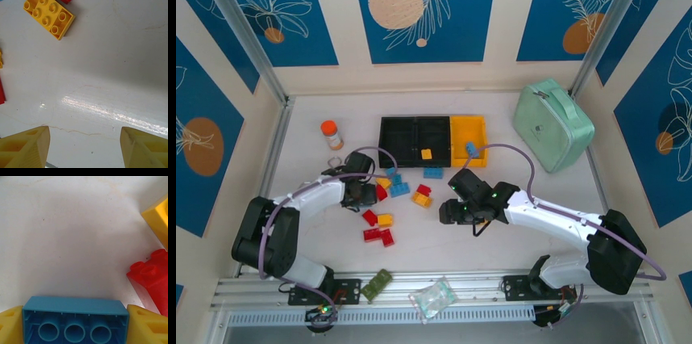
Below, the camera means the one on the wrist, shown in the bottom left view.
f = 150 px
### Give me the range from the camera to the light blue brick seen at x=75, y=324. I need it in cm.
8.4cm from the camera.

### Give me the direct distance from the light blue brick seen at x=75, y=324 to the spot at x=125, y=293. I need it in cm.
That's roughly 4.6cm.

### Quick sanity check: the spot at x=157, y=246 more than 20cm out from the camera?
no

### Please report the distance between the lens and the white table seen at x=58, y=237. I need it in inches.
I'd say 4.0in.

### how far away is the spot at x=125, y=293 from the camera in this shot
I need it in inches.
Roughly 4.4in.

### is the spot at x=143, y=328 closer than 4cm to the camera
no

